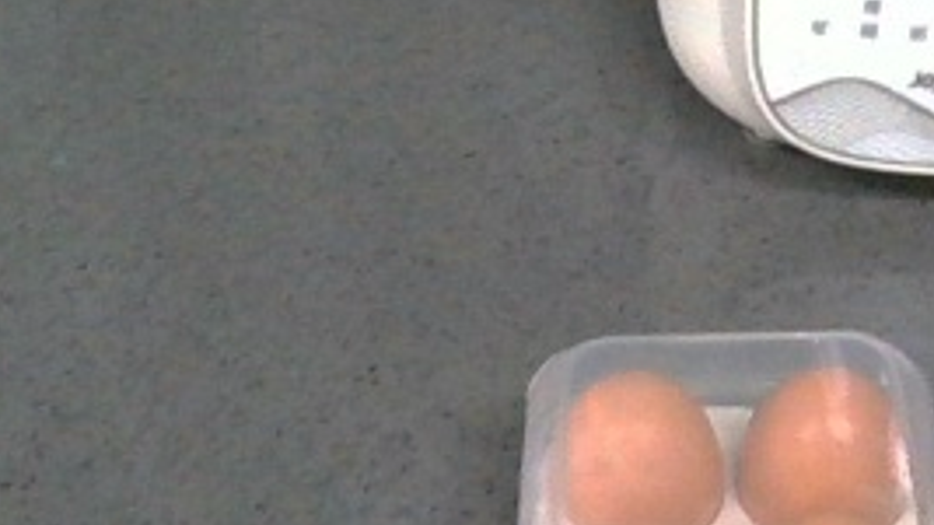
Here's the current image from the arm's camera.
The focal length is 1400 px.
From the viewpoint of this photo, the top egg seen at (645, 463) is 32.3 cm away.
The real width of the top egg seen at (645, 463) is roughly 3.7 cm.
